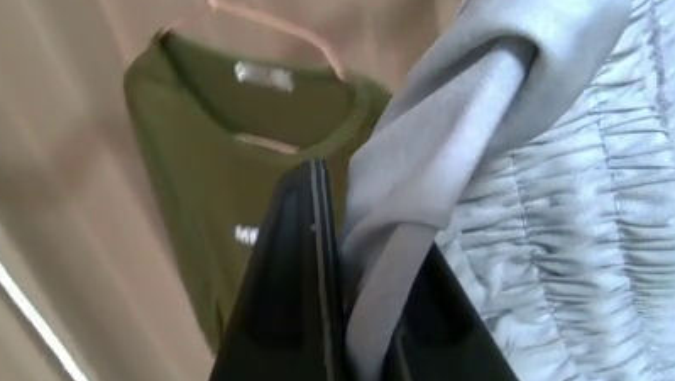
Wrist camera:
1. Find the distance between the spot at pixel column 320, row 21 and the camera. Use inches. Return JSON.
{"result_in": 31.2}
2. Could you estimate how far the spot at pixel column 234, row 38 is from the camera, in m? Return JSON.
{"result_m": 0.752}
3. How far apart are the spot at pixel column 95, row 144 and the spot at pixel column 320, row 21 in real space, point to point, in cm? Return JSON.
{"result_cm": 35.5}
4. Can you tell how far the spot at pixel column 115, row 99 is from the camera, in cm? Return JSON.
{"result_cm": 69.3}
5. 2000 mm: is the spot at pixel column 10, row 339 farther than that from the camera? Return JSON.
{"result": false}
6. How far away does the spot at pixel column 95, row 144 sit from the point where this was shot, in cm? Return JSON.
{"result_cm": 70.1}
